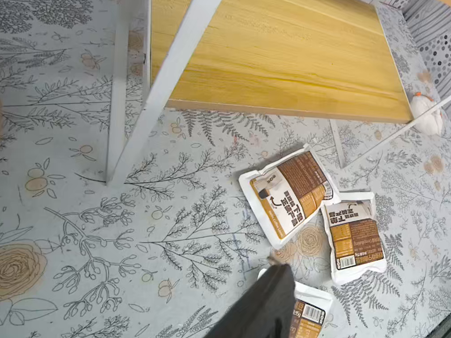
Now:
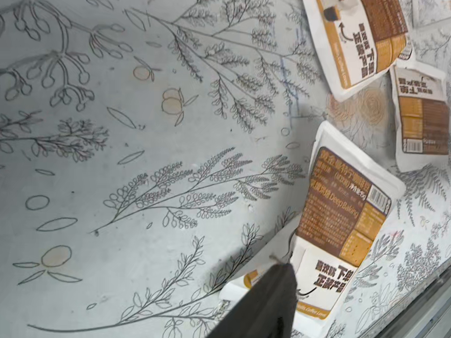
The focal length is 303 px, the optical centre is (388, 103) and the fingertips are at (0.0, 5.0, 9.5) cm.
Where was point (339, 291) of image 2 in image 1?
out of view
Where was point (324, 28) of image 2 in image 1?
[260, 204]
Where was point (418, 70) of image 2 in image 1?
[347, 200]
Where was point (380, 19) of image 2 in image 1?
[301, 182]
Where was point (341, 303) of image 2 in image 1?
out of view
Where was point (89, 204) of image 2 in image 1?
out of view
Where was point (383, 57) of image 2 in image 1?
[307, 206]
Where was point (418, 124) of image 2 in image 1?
[348, 243]
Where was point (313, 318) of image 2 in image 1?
out of view
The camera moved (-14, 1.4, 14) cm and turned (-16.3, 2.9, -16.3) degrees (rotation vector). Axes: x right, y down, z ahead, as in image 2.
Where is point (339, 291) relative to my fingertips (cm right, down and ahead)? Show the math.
Same point in image 1: out of view, so can't triangulate
Estimated depth ≈ 21.7 cm
Right of the camera ≈ -3.5 cm
Down from the camera ≈ 12.6 cm
From the fingertips = (right, down, depth) - fingertips = (-3.5, 12.6, 21.7) - (0.0, 5.0, 9.5) = (-3.5, 7.6, 12.2) cm
If I closed now, would that point be between the fingertips? no
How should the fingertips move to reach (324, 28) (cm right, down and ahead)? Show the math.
Same point in image 1: (260, 204)
Lens distortion: small
With the camera's turn undone = (260, 204) rotated by (16.3, -2.9, 16.3) degrees = (235, 76)
Parallax in x = 235 - 324 = -89 px
Pixels from centre = 235 - 388 = -153 px
Depth = (focal length × move right - pixels from centre × move ahead) / parallax = (303 × (-14) - (-153) × 14) / (-89) = (-4242 - (-2142)) / (-89) = -2100 / (-89) = 23.6 cm
Right of the camera ≈ -5.0 cm
Down from the camera ≈ -5.5 cm
From the fingertips = (right, down, depth) - fingertips = (-5.0, -5.5, 23.6) - (0.0, 5.0, 9.5) = (-5.0, -10.5, 14.1) cm
If I closed now, would that point be between the fingertips? no
